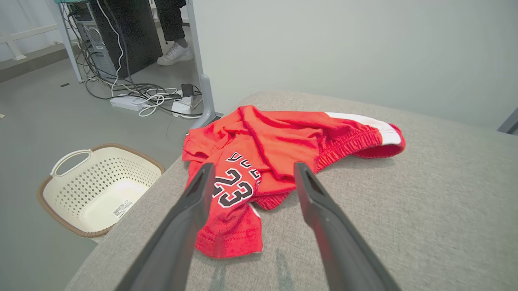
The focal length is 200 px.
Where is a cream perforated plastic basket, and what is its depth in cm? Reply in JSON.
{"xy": [87, 196], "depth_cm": 61.1}
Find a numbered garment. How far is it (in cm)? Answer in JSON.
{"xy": [256, 142], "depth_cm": 21.9}
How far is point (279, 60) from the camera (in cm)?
62.7
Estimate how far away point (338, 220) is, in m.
0.070
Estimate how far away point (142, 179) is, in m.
0.661
